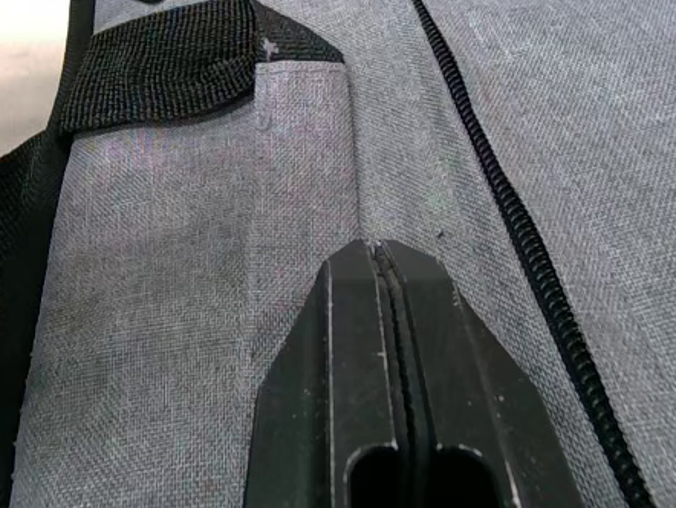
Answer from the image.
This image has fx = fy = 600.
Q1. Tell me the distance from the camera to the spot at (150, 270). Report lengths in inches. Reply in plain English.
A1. Depth: 4.1 inches.

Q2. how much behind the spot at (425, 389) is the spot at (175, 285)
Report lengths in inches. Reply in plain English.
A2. Around 1.4 inches deeper.

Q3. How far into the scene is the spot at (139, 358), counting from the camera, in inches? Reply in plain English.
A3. Looks like 3.7 inches.

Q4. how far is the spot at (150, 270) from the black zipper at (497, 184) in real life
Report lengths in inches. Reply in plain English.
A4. I get 2.4 inches.

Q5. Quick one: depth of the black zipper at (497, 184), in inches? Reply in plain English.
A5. 4.0 inches.

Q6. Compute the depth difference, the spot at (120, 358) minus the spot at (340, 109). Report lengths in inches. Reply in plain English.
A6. My estimate is -0.9 inches.

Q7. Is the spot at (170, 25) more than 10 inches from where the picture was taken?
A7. Nope

